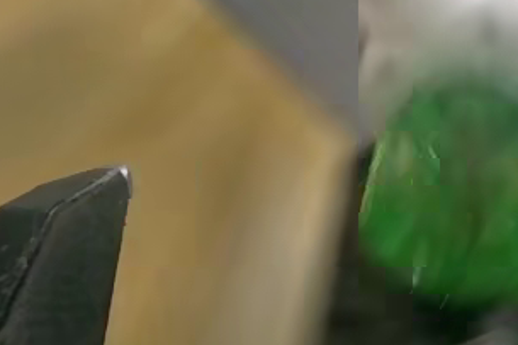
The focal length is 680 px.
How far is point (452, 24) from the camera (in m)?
0.128
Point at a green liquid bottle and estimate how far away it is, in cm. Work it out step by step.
Pixel: (467, 191)
Edge pixels: (446, 302), (499, 88)
Size in pixels = √((499 - 446)² + (302 - 88)²) = 220 px
Actual size ≈ 4.1 cm
Distance = focal length × actual size / size in pixels = 680 × 4.1 / 220 = 12.7 cm
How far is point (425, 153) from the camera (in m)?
0.126
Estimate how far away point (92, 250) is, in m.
0.083
